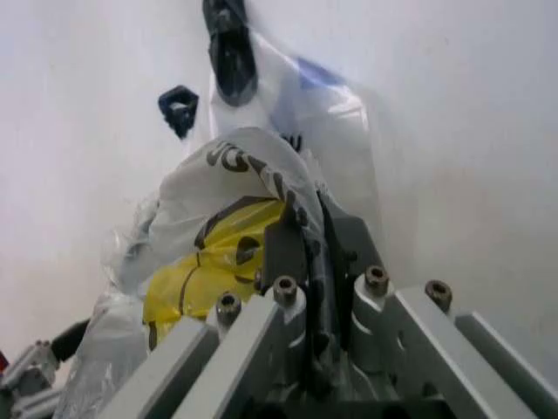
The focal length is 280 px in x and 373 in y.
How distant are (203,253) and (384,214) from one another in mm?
315

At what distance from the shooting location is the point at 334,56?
346mm

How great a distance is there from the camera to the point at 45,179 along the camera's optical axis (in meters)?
0.491

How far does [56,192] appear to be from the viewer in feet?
1.630

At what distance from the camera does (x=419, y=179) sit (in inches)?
14.67

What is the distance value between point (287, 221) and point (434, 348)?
6.4 centimetres

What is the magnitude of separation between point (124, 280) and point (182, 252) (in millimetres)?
58

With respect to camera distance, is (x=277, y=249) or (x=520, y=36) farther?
(x=520, y=36)

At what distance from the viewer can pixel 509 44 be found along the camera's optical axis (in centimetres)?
30.9

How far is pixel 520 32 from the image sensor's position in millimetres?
305

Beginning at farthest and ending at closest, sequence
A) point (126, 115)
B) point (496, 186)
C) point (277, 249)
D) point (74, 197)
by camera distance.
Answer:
point (74, 197) → point (126, 115) → point (496, 186) → point (277, 249)

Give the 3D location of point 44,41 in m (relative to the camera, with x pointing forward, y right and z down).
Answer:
(0.411, -0.341, -0.188)

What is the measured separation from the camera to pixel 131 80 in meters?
0.408

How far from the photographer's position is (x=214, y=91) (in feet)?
1.128

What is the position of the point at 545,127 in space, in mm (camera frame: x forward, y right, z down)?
(328, 317, -74)

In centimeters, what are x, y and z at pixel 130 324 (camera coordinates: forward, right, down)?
(18.1, -9.4, 5.4)

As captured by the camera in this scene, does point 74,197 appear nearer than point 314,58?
No

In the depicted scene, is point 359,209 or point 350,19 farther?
point 359,209

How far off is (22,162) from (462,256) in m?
0.721

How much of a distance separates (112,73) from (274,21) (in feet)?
0.810

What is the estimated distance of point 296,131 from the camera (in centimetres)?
36.6

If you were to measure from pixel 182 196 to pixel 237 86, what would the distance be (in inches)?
8.56

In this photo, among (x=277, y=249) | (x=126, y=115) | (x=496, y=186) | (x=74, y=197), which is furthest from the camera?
(x=74, y=197)
